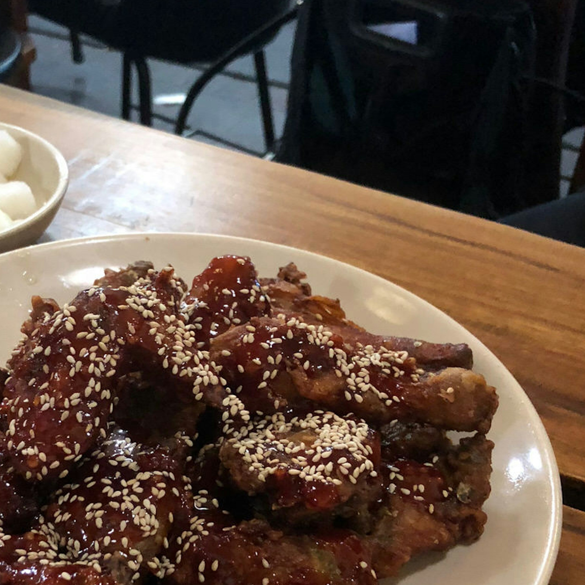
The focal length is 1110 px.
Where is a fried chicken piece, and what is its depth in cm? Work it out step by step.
Position in the image: (344, 378)
Edge pixels: (210, 351), (495, 408)
Size in the image = √((495 − 210)² + (408 − 351)²) = 291 px
True size ≈ 10.5 cm
Distance = focal length × true size / size in the image = 1110 × 10.5 / 291 = 40.1 cm
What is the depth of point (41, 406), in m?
0.379
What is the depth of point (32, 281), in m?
0.487
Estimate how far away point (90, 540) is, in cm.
35.6
